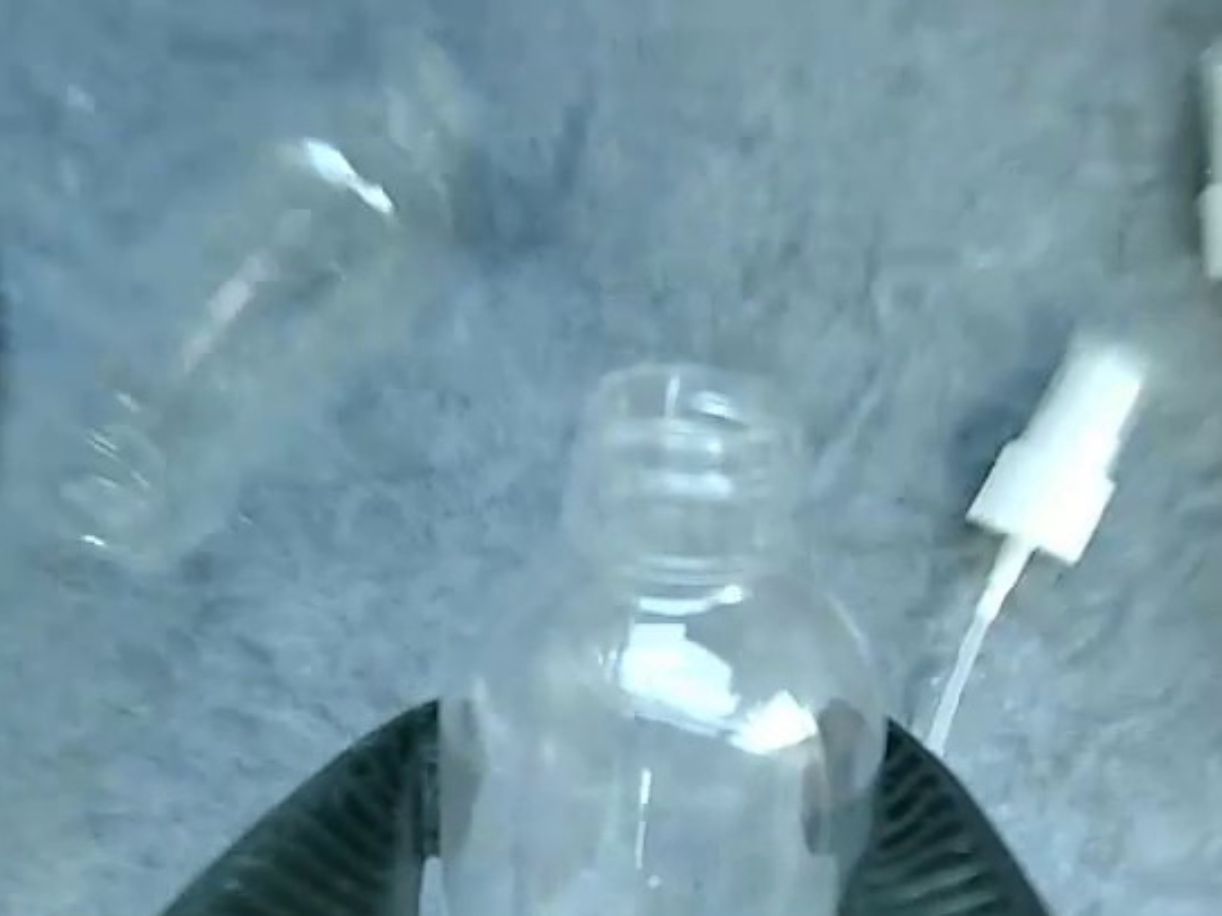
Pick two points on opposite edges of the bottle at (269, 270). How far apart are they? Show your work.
Actual size ≈ 12.3 cm
Opposite edges: (66, 479), (455, 79)
Apparent size = √((455 − 66)² + (479 − 79)²) = 558 px
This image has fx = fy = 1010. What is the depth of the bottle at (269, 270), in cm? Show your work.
Depth = focal length × actual size / apparent size = 1010 × 12.3 / 558 = 22.3 cm
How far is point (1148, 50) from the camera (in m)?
0.200
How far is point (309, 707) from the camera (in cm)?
23.6
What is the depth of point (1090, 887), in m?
0.230
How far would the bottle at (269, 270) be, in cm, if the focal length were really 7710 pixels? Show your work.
Depth = focal length × actual size / apparent size = 7710 × 12.3 / 558 = 170.0 cm
